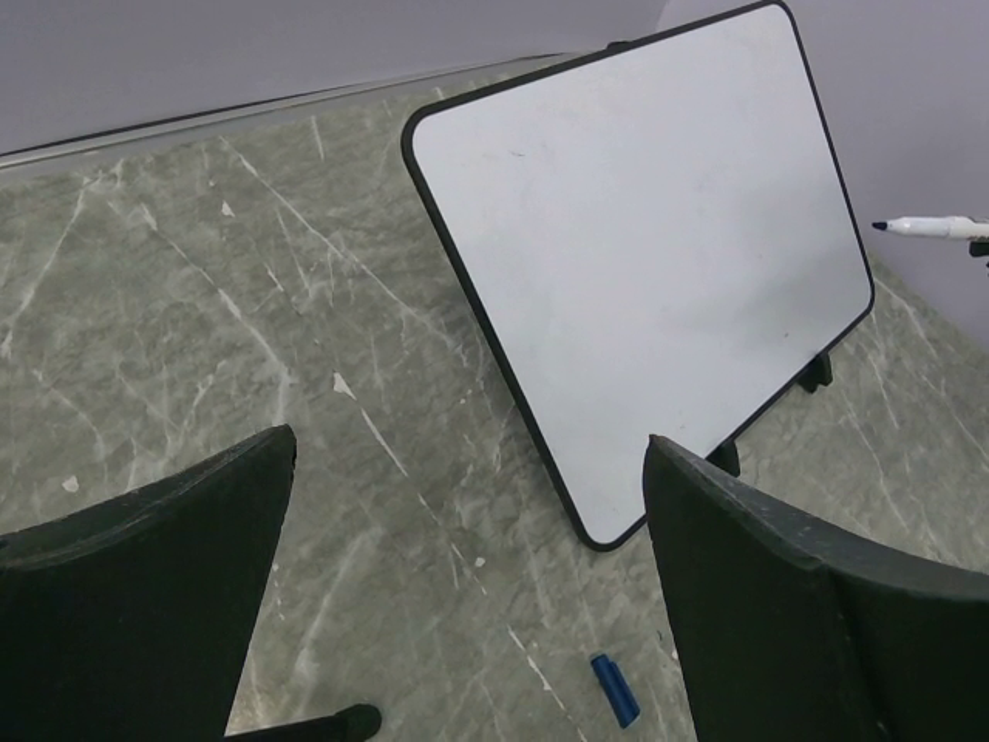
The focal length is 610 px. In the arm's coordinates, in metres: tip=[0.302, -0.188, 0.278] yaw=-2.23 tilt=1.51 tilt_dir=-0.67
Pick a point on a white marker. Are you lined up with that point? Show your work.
White marker: pixel (949, 228)
Spot straight below the gripper: (388, 655)
Offset right in the picture ≈ 0.200 m
Offset up in the picture ≈ 0.127 m
Picture right, in the arm's axes = (cos(yaw), sin(yaw)) = (cos(-2.23), sin(-2.23)) = (-0.612, -0.790)
Picture up, in the arm's axes = (-sin(yaw), cos(yaw)) = (0.790, -0.612)
Move = offset right * picture right + offset up * picture up = 0.200 * (-0.612, -0.790) + 0.127 * (0.790, -0.612) = (-0.022, -0.236) m
Target = tip + move = (0.302, -0.188) + (-0.022, -0.236) = (0.280, -0.424) m
Distance to move = sqrt((-0.022)^2 + (-0.236)^2) = 0.237 m
Lined up (within 0.02 m)? 0.237 >= 0.02, so no
